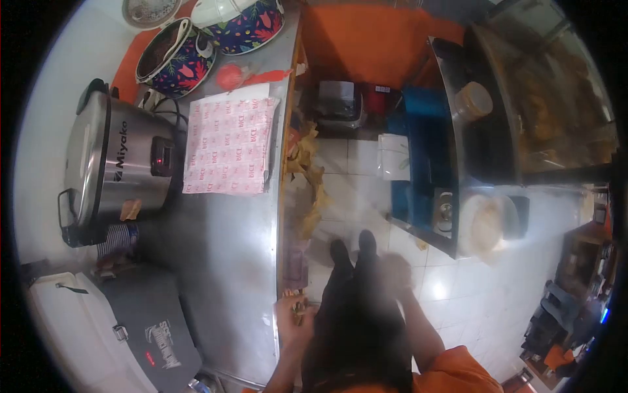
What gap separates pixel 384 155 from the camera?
111.1 centimetres

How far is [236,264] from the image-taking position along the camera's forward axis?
507 millimetres

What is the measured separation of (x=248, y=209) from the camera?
484 mm

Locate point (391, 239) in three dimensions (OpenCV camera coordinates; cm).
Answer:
(46.9, 27.3, 123.4)

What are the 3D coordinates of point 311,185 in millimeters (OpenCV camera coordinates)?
(-45, -65, 1045)

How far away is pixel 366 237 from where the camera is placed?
4.024 feet

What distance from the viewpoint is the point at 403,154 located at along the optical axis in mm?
1036

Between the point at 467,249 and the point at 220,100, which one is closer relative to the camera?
the point at 467,249

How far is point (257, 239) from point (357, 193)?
34.39 inches

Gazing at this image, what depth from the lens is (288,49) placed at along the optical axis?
19.26 inches

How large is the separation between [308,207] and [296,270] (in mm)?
333

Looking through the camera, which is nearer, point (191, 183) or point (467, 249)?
point (467, 249)

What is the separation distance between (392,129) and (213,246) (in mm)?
1109

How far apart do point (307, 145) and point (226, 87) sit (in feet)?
1.93

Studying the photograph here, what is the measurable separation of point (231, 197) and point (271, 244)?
0.16 meters

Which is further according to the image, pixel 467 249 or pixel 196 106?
pixel 196 106

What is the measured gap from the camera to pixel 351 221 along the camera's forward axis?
1.26 meters

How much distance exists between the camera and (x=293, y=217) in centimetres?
104.4

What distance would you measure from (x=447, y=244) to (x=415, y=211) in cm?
30.0

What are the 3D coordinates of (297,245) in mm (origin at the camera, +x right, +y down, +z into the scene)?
(-106, 222, 917)

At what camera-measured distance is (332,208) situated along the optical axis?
1.28m
